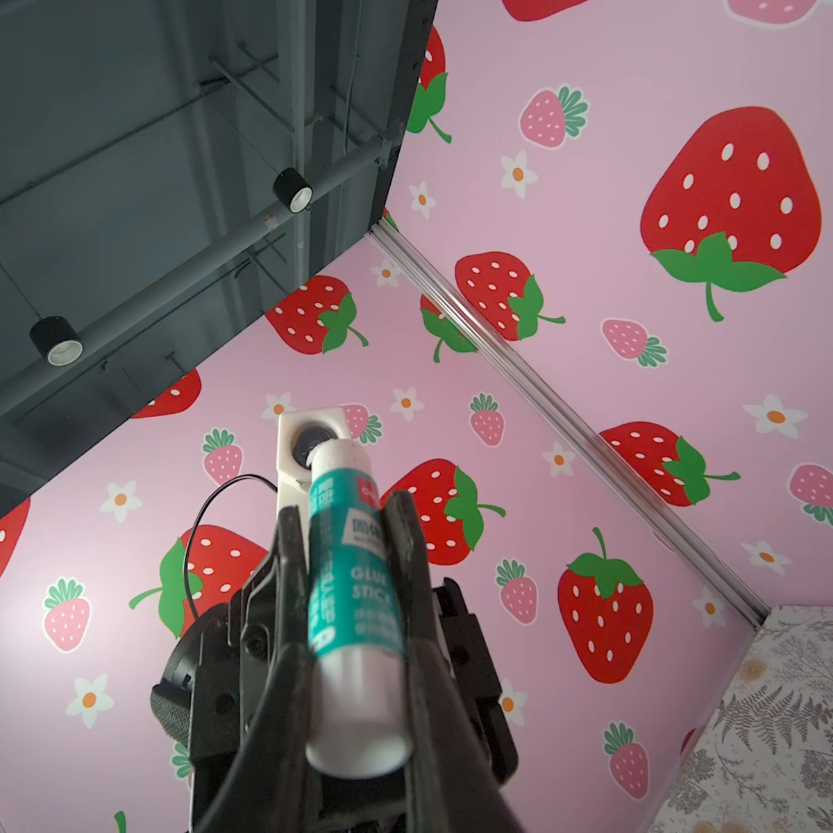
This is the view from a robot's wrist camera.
1. Would you say the glue stick at column 357, row 730 is less than 3 cm from the gripper's fingertips? Yes or no?
Yes.
